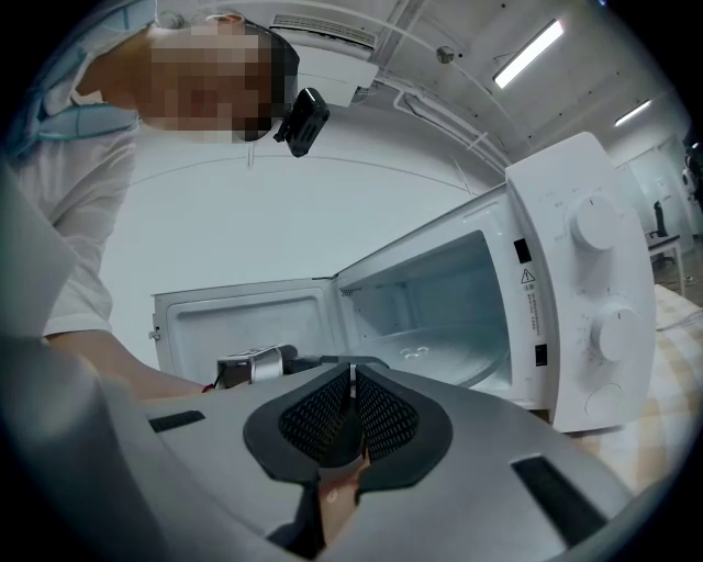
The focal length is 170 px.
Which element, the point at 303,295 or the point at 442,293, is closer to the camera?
the point at 303,295

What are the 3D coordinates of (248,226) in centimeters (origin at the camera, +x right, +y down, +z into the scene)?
(-60.5, -32.1, 83.6)

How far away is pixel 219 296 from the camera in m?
0.23

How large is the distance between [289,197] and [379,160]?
1.01m

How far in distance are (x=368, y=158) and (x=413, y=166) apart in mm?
585

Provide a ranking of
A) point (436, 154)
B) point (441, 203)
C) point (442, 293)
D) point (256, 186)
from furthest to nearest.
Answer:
point (436, 154) → point (441, 203) → point (256, 186) → point (442, 293)

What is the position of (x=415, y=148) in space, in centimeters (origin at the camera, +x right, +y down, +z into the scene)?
(79.7, -172.3, 172.0)

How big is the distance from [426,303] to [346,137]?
1.76m

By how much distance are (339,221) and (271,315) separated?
0.91m

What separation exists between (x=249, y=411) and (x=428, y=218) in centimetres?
166.8

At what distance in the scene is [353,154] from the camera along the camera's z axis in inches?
50.95

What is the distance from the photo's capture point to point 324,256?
0.96m

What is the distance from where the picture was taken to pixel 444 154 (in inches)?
78.16

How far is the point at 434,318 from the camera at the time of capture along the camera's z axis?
1.491ft

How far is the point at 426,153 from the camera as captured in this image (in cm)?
178.8

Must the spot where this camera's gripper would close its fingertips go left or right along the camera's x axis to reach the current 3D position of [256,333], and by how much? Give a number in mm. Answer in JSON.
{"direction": "left", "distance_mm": 163}

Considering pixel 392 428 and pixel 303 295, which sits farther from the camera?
pixel 303 295

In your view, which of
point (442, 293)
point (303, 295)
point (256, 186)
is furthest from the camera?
point (256, 186)

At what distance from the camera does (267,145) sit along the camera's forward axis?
102.0cm

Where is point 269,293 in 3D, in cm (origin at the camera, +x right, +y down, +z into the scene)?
(-15.1, 2.1, 27.8)

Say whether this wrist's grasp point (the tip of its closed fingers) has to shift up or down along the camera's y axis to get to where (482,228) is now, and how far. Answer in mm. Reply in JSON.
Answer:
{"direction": "up", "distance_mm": 107}

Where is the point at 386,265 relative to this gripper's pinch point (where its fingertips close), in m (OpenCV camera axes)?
(0.056, -0.079, 0.139)

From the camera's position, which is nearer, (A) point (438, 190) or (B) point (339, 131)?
(B) point (339, 131)

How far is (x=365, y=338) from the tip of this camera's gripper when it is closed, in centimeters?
29.0

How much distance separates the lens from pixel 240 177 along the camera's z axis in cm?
88.5

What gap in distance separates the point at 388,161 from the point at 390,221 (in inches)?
30.37

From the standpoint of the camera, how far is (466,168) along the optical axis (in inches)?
84.09
